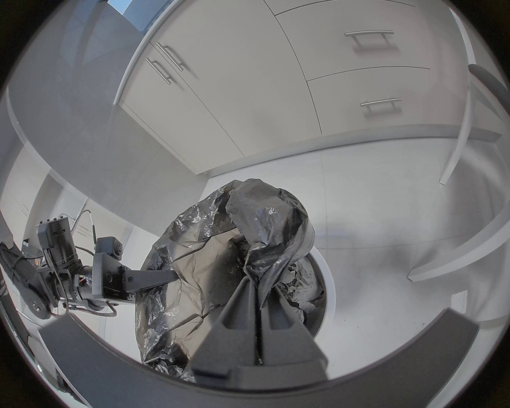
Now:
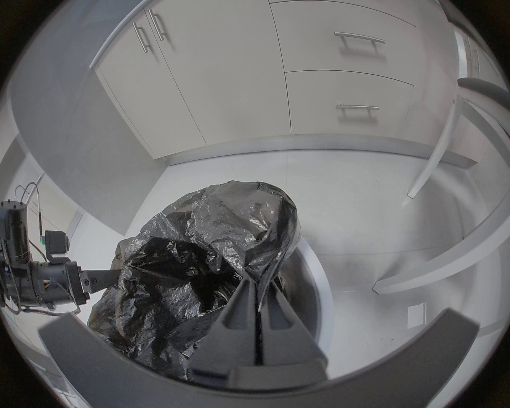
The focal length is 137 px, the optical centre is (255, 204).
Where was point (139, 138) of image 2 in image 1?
[179, 158]
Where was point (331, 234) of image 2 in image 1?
[369, 228]
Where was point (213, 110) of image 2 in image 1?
[246, 125]
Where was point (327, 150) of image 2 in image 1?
[358, 144]
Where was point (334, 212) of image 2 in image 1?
[371, 208]
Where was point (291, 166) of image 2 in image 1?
[326, 165]
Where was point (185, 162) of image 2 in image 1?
[224, 172]
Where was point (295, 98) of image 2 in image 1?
[321, 103]
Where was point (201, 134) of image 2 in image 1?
[238, 147]
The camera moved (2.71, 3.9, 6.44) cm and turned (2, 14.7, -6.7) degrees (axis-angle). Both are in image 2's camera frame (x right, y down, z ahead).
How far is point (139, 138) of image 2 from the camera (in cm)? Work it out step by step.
In image 1: (179, 158)
Lens distortion: too large to triangulate
Estimated depth ≈ 56.7 cm
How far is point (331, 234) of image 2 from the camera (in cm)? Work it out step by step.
In image 1: (369, 228)
Lens distortion: too large to triangulate
Estimated depth ≈ 34.6 cm
